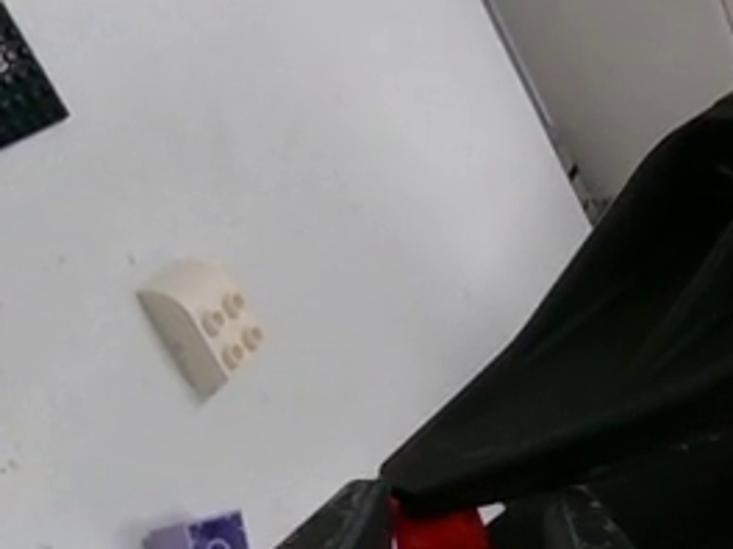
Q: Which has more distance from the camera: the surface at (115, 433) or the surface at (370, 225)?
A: The surface at (370, 225).
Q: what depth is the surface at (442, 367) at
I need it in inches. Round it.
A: About 25 inches.
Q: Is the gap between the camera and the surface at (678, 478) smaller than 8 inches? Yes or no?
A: Yes.
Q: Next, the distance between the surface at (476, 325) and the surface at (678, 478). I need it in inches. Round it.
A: About 21 inches.
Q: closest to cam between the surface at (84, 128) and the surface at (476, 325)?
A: The surface at (84, 128).
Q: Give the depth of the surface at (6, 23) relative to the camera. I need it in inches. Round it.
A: About 17 inches.
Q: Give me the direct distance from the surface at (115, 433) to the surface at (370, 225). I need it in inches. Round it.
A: About 9 inches.
